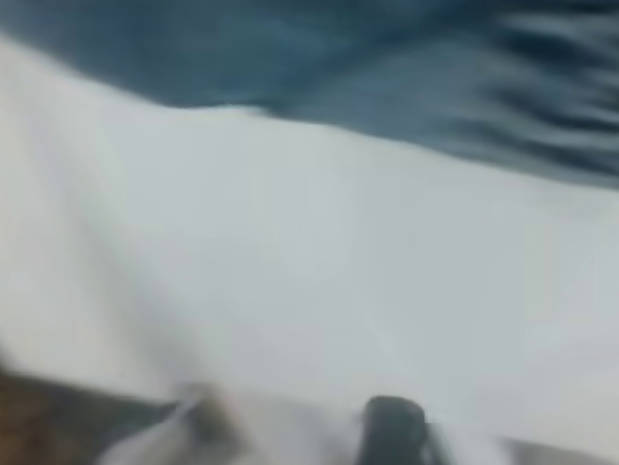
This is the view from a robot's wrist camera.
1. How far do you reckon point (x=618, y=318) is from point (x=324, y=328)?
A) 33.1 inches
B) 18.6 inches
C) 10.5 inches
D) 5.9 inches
D)
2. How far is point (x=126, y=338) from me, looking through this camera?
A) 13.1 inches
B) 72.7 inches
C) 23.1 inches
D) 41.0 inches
C)
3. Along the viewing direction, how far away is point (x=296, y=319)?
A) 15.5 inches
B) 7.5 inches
A)
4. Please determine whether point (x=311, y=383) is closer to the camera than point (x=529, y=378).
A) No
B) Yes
A)
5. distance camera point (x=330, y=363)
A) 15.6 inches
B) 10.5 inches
A)
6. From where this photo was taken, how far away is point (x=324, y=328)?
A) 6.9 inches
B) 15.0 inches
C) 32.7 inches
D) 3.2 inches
B)
